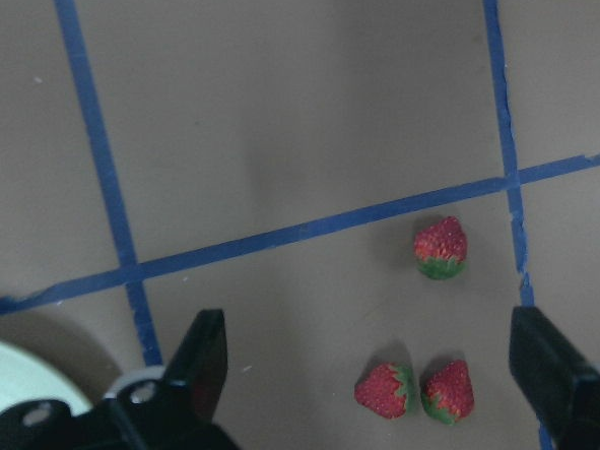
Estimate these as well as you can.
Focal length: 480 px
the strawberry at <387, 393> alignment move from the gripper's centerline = Right by 2 centimeters, down by 9 centimeters.
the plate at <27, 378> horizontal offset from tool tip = Left by 17 centimeters.
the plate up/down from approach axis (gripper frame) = Down by 7 centimeters.
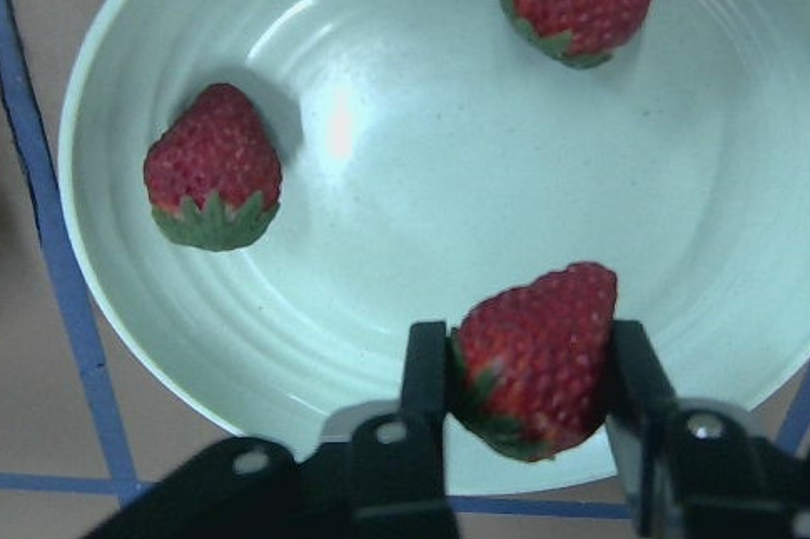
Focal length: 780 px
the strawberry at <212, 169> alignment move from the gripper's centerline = Left by 7 centimeters, up by 4 centimeters.
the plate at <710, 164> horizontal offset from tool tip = Right by 5 centimeters.
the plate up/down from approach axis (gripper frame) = Up by 3 centimeters.
